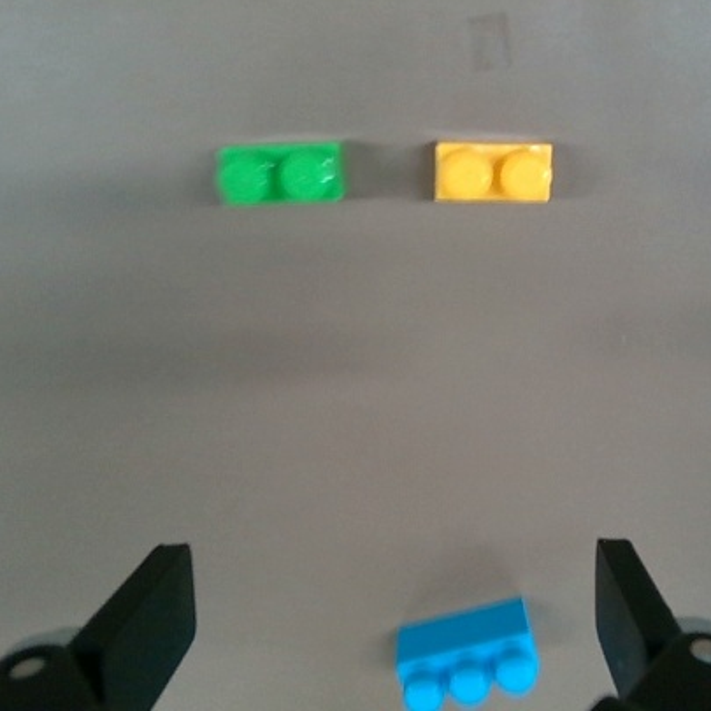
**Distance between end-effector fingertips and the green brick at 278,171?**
24.4 cm

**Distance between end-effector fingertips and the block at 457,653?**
34.5 cm

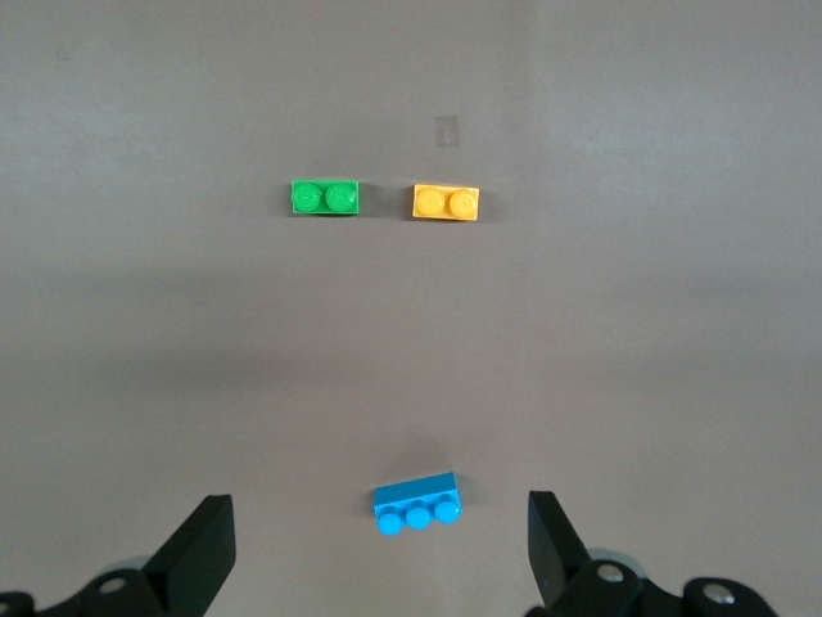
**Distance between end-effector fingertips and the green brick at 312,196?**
35.4 cm

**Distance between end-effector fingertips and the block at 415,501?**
40.8 cm

